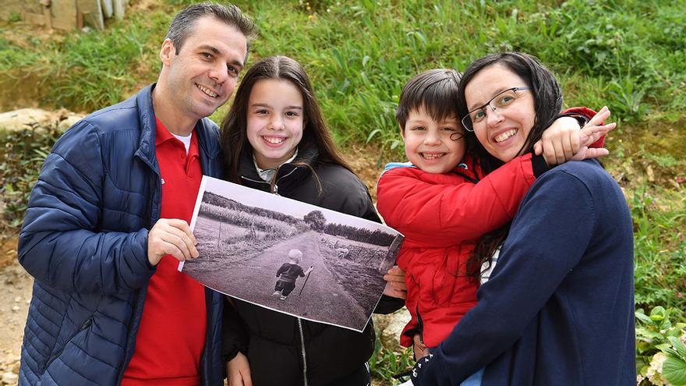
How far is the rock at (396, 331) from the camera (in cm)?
382.0
